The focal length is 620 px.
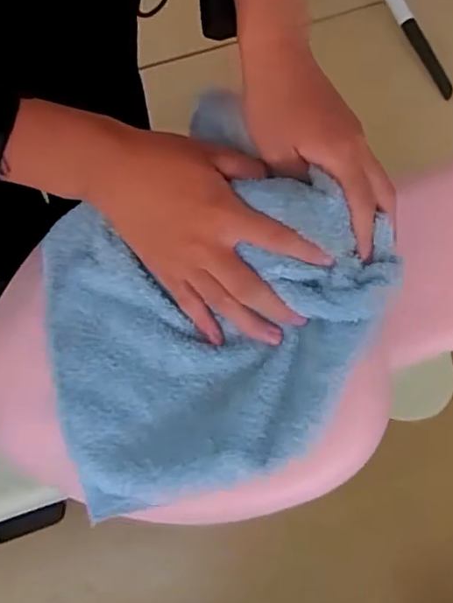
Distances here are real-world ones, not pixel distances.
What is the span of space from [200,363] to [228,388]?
2.4cm

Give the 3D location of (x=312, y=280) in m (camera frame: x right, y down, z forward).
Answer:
(0.054, -0.015, 0.390)

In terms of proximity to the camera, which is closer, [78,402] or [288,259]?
[288,259]

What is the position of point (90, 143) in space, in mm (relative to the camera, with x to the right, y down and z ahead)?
(-78, -91, 350)

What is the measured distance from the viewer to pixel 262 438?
0.403 meters

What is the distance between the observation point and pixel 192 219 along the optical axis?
0.376 metres

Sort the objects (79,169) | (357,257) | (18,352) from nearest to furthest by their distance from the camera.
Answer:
(79,169)
(357,257)
(18,352)

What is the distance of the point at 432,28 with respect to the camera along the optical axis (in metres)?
1.340

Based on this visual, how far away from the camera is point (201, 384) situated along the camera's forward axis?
0.418 meters

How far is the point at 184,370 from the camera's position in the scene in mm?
416

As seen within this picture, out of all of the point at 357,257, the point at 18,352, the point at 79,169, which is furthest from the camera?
the point at 18,352

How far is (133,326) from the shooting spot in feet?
1.379

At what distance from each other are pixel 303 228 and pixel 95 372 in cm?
16.7

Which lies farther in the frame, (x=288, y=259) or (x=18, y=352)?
(x=18, y=352)

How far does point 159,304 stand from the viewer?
41.5 centimetres

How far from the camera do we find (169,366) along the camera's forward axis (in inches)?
16.41

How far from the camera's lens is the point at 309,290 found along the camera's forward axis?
0.388 meters

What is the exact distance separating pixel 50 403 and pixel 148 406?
125mm

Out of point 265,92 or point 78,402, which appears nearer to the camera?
point 265,92

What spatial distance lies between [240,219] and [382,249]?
93 millimetres

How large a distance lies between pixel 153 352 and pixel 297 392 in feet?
0.315

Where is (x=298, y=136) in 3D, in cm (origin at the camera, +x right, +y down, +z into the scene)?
(4.5, -10.3, 37.1)

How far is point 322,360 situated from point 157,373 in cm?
10.8
